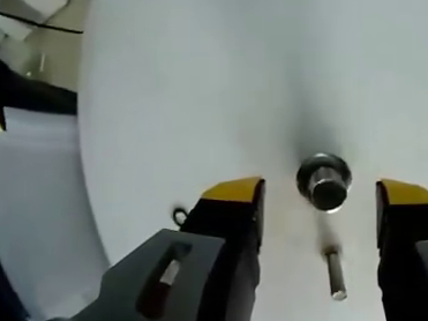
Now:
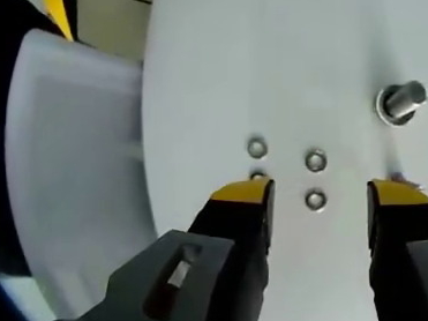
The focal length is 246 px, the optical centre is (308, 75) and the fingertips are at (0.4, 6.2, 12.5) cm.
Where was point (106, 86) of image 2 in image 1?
[51, 145]
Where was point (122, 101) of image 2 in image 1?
[66, 158]
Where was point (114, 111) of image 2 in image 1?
[62, 168]
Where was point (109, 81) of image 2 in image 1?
[52, 140]
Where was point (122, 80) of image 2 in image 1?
[65, 136]
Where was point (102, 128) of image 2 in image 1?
[55, 186]
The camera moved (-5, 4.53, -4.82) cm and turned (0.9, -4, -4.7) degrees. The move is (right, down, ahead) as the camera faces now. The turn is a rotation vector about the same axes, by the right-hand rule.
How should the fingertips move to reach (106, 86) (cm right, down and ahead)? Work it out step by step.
Match in image 1: (51, 145)
Lens distortion: too large to triangulate
Depth ≈ 21.3 cm
Right of the camera ≈ -23.4 cm
Down from the camera ≈ 1.2 cm
From the fingertips = (right, down, depth) - fingertips = (-23.4, 1.2, 21.3) - (0.4, 6.2, 12.5) = (-23.8, -5.0, 8.8) cm
Would the fingertips close on that exact spot? no
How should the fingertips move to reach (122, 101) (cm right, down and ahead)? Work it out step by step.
Match in image 1: (66, 158)
Lens distortion: too large to triangulate
Depth ≈ 23.0 cm
Right of the camera ≈ -22.1 cm
Down from the camera ≈ 3.0 cm
From the fingertips = (right, down, depth) - fingertips = (-22.1, 3.0, 23.0) - (0.4, 6.2, 12.5) = (-22.5, -3.2, 10.5) cm
Would the fingertips close on that exact spot? no
